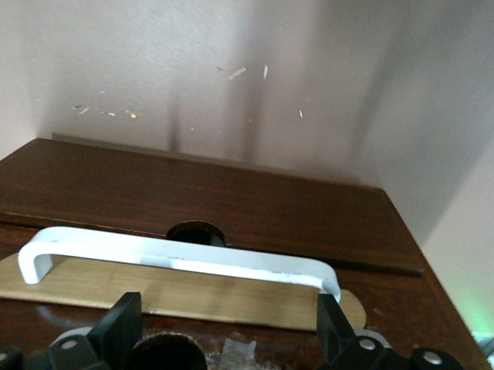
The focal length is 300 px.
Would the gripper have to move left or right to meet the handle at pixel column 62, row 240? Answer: Left.
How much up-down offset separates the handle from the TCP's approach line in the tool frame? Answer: Up by 3.8 cm.
